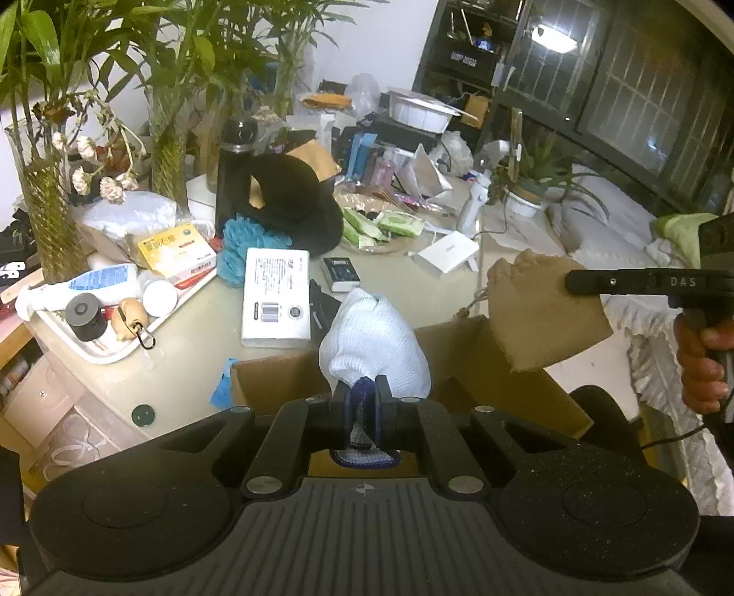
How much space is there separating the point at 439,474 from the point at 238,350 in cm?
40.8

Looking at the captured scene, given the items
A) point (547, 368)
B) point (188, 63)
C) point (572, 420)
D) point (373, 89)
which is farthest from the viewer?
point (547, 368)

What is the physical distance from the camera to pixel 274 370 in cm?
23.7

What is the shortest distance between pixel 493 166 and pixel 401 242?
295 mm

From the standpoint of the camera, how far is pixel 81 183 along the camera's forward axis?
0.717 ft

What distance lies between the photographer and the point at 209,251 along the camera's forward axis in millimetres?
507

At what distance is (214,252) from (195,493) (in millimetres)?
519

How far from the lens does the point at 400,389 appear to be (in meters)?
0.15

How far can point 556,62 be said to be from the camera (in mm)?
1525

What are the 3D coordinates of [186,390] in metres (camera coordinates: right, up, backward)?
(-0.212, -0.103, -0.360)

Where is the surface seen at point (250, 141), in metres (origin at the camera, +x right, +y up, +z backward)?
(-0.181, 0.260, -0.480)

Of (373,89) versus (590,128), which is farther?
(590,128)

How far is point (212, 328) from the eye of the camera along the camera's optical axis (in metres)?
0.44

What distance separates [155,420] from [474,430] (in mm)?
368

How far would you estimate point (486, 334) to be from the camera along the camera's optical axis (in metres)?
0.33

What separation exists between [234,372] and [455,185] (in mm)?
1159

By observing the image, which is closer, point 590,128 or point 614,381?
point 614,381

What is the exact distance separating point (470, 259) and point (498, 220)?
2.918 ft

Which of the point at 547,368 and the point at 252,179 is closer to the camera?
the point at 252,179

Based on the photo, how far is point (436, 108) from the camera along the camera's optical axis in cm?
89.1

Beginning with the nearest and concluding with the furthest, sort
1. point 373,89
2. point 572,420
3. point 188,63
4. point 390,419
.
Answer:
point 390,419 < point 572,420 < point 188,63 < point 373,89

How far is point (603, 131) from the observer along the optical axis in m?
1.64

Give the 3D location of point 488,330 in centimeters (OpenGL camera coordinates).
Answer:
(12.6, -2.6, -33.0)
